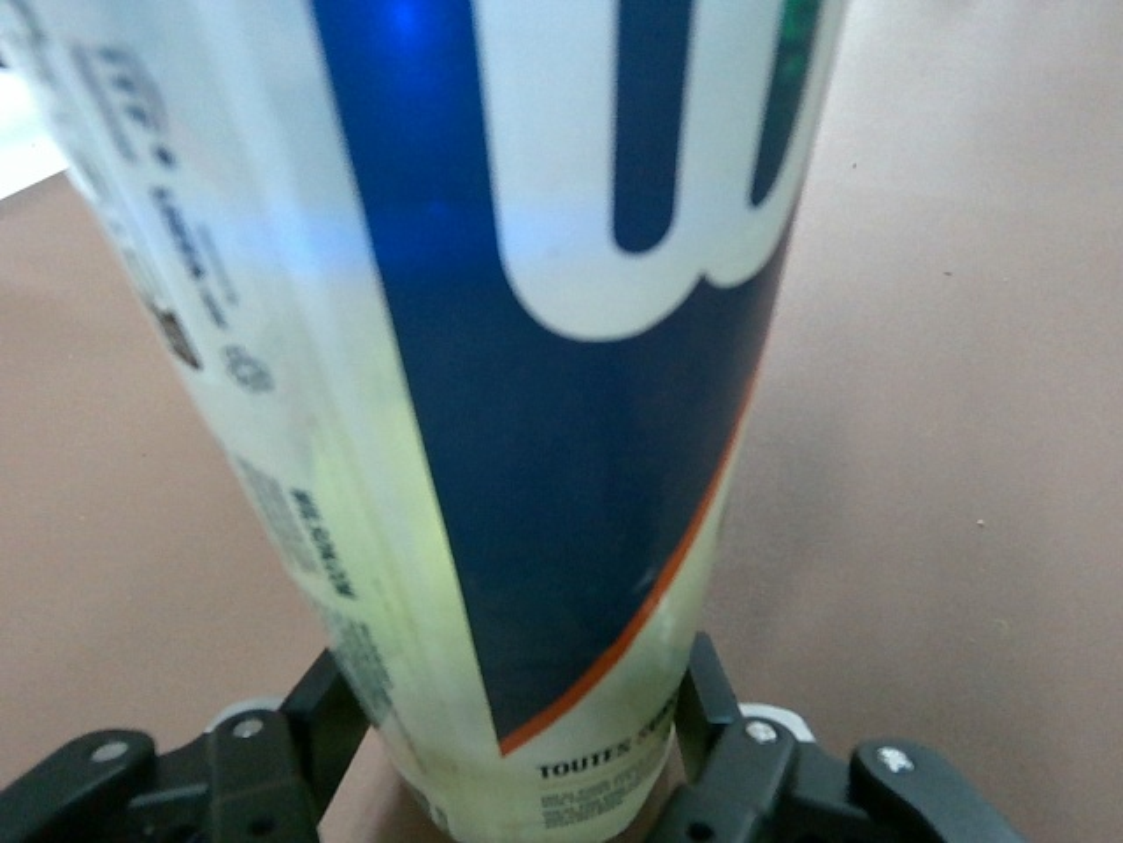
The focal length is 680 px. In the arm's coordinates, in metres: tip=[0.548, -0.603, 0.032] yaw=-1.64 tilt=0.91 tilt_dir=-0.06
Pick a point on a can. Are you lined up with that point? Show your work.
Can: at (450, 250)
Going straight down, the gripper lands at: (532, 741)
Offset right in the image ≈ 0.005 m (as if seen from straight overhead; perspective puts the point's pixel left of the landing spot)
Offset up in the image ≈ -0.026 m (as if seen from straight overhead; perspective puts the point's pixel above the landing spot)
Image right, in the arm's axes = (cos(yaw), sin(yaw)) = (cos(-1.64), sin(-1.64)) = (-0.069, -0.998)
Image up, in the arm's axes = (-sin(yaw), cos(yaw)) = (0.998, -0.069)
Move = offset right × image right + offset up × image up = 0.005 × (-0.069, -0.998) + (-0.026) × (0.998, -0.069) = (-0.026, -0.003) m
Target = tip + move = (0.548, -0.603) + (-0.026, -0.003) = (0.522, -0.606) m
Distance to move = √((-0.026)² + (-0.003)²) = 0.026 m
Lined up (within 0.02 m)? 0.026 ≥ 0.02, so no
